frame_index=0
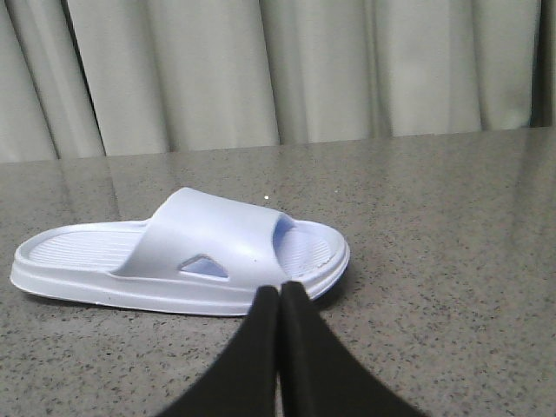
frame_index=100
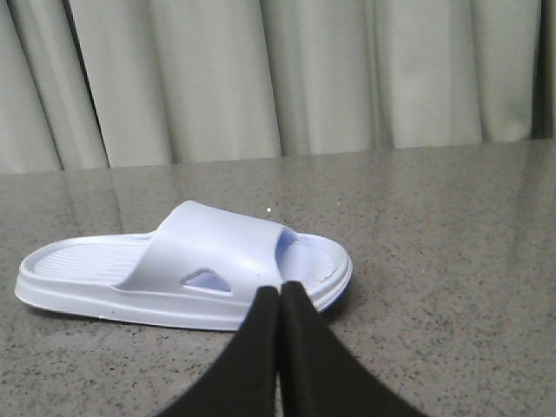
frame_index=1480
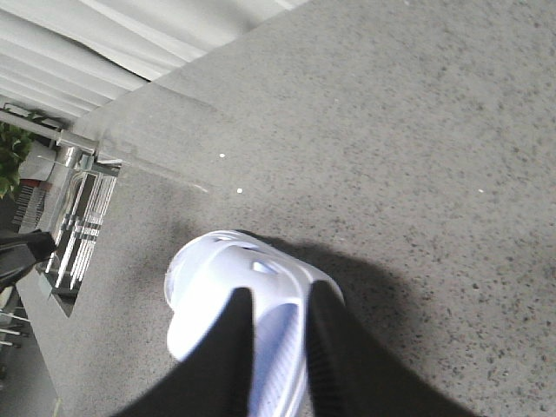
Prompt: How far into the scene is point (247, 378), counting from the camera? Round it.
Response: 9 cm

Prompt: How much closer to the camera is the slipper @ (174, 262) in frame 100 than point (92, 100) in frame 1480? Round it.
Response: 99 cm

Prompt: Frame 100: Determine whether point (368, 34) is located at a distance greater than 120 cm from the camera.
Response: nope

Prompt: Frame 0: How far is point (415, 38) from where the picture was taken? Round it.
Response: 58 cm

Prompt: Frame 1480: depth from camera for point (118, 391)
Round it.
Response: 57 cm

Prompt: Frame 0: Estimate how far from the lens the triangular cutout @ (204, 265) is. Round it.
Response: 26 cm

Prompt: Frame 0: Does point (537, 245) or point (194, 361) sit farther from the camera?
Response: point (537, 245)

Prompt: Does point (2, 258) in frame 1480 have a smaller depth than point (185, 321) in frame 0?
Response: nope

